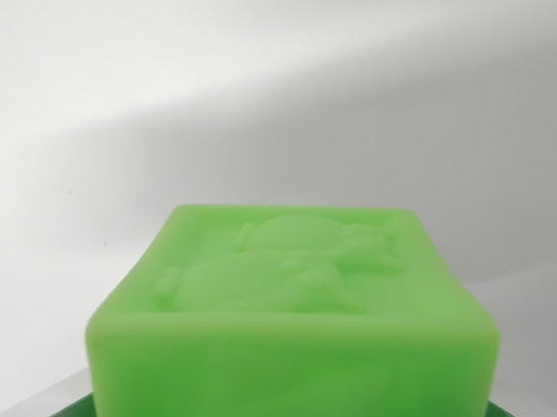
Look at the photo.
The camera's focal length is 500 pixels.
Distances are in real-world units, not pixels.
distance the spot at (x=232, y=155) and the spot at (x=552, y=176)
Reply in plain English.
About 10.2 centimetres, straight-line.
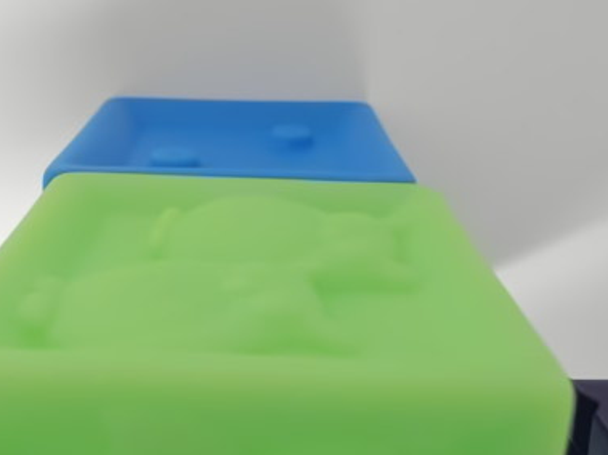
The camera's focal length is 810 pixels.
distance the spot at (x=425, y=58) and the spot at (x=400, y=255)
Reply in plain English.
About 8.3 centimetres, straight-line.
